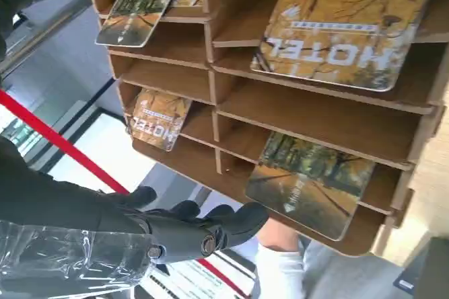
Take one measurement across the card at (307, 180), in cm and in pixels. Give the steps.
True size ≈ 5.1 cm
Opposite edges: (259, 159), (357, 203)
Size in pixels = √((357 − 259)² + (203 − 159)²) = 107 px
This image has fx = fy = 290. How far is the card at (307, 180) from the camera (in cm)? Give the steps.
Depth = focal length × true size / size in pixels = 290 × 5.1 / 107 = 13.8 cm
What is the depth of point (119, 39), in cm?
17.1
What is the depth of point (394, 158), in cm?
11.4
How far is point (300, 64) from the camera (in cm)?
10.9
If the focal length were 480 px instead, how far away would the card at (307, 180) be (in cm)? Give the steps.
Depth = focal length × true size / size in pixels = 480 × 5.1 / 107 = 22.9 cm
